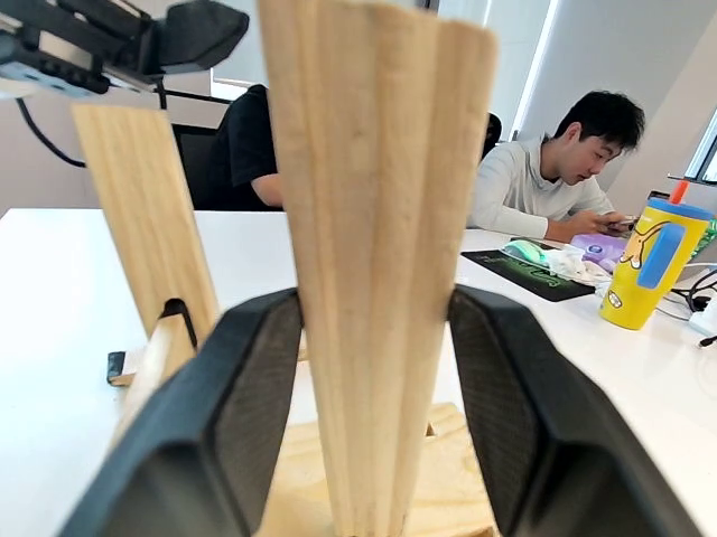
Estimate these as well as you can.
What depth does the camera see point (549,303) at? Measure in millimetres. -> Estimated at 613 mm.
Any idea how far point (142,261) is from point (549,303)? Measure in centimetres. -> Approximately 62.5 cm.
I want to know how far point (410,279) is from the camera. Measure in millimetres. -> 86 mm or so.
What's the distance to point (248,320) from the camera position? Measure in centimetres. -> Point (248,320) sits about 7.2 cm away.
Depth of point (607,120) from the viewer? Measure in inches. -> I'd say 39.4 in.
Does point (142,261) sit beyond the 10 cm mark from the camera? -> yes
